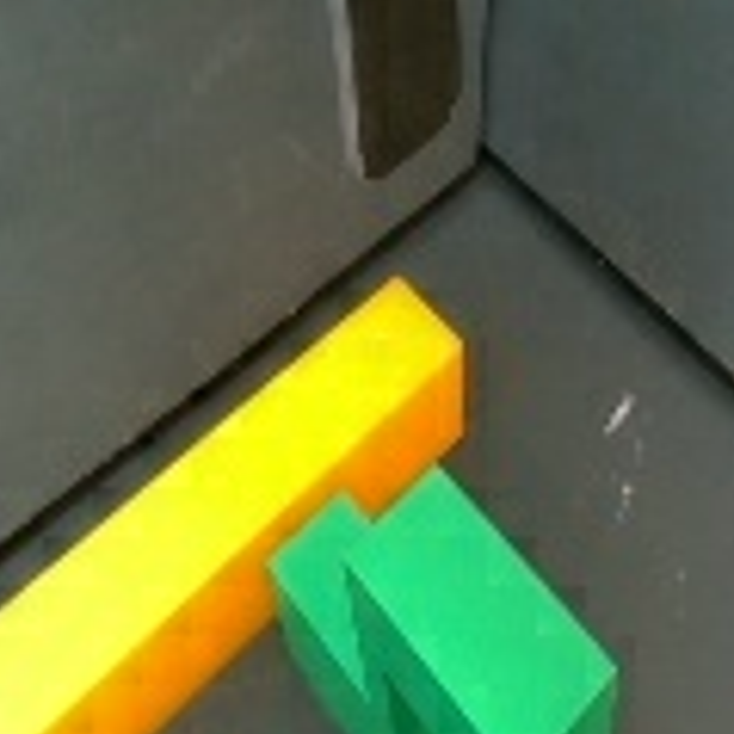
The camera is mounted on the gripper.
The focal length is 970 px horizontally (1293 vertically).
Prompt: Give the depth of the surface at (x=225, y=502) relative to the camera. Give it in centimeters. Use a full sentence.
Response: From the viewpoint of this photo, the surface at (x=225, y=502) is 31.9 centimeters away.

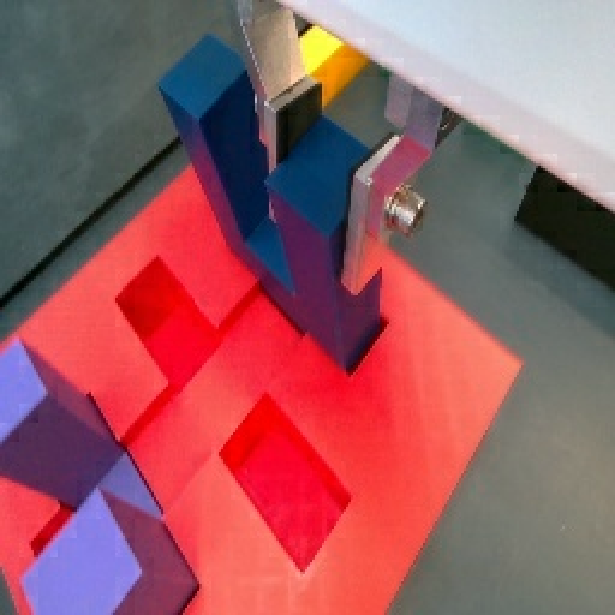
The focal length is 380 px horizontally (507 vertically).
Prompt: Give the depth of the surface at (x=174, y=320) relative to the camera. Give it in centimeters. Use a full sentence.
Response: From the viewpoint of this photo, the surface at (x=174, y=320) is 27.3 centimeters away.

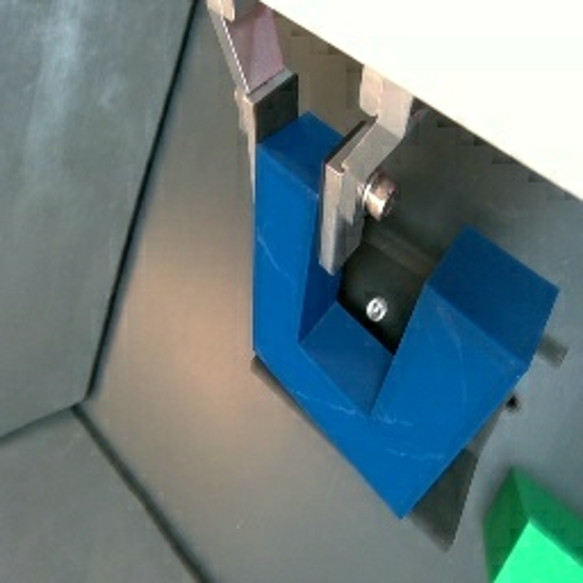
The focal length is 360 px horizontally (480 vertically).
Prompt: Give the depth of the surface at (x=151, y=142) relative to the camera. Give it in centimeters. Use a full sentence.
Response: From the viewpoint of this photo, the surface at (x=151, y=142) is 27.1 centimeters away.

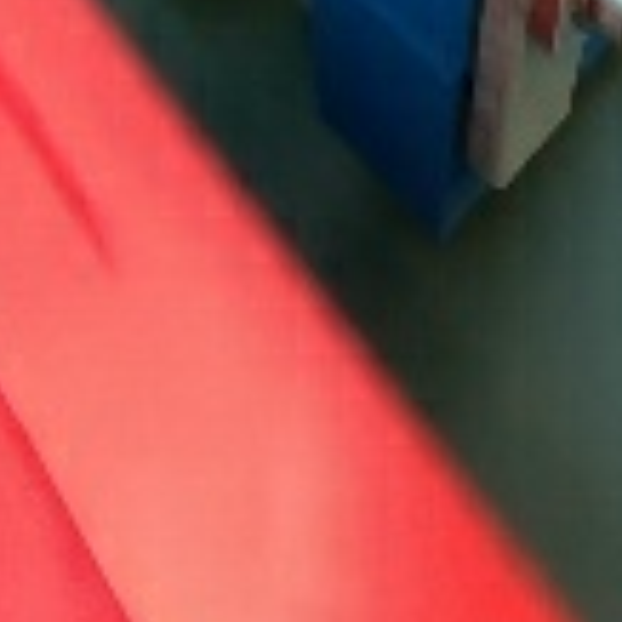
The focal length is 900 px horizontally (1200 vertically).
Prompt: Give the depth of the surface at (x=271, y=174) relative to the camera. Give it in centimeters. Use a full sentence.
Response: From the viewpoint of this photo, the surface at (x=271, y=174) is 17.6 centimeters away.

